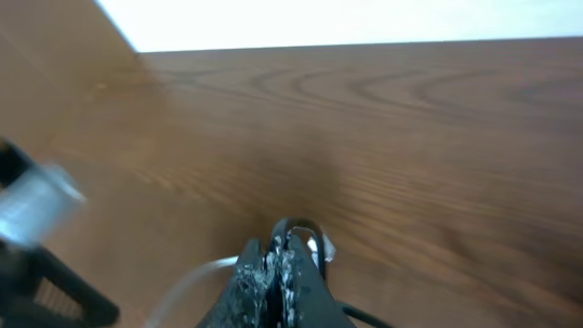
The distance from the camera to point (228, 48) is 0.758 metres.
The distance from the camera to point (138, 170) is 0.610 metres.
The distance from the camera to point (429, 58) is 0.505 metres.
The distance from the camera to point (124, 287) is 0.459 metres.
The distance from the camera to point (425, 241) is 0.354 metres.
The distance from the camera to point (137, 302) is 0.434 metres.
